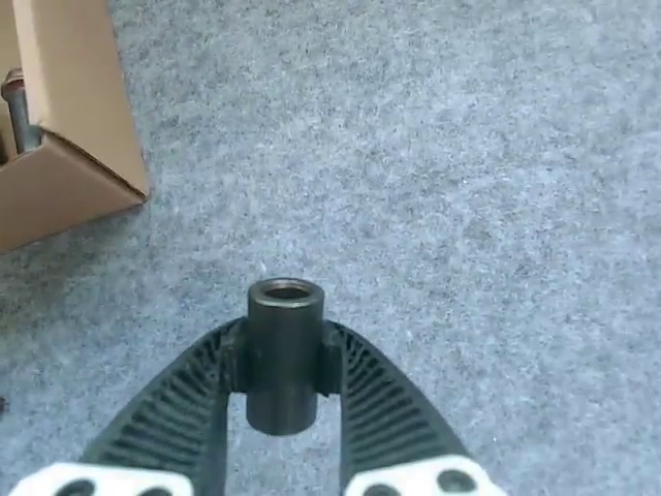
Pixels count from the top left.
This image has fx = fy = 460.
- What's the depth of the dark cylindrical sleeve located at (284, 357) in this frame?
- 4.5 inches
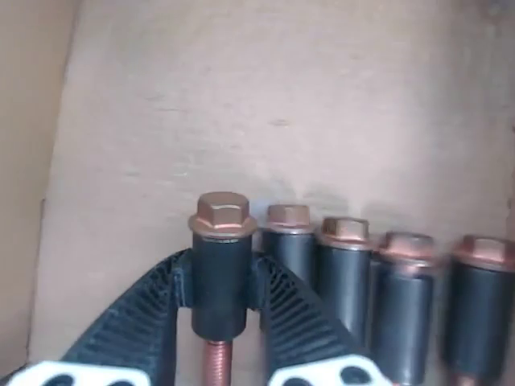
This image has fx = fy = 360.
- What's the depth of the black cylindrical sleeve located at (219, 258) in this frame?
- 4.3 inches
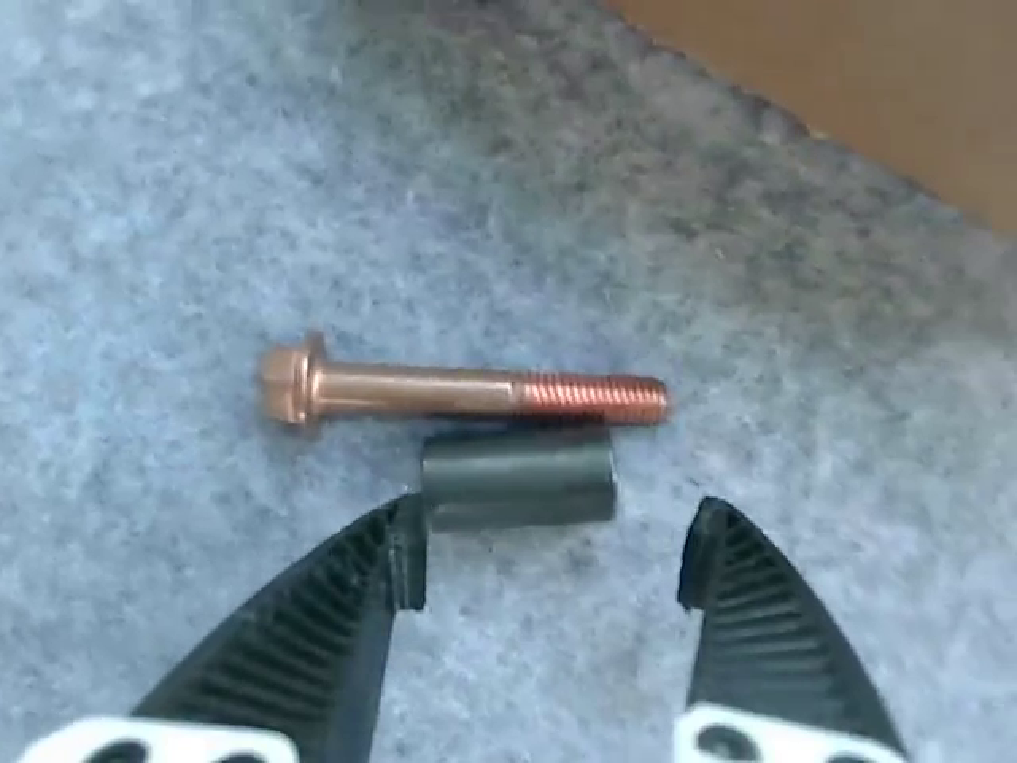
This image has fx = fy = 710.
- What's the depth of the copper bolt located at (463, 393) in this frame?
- 5.3 inches
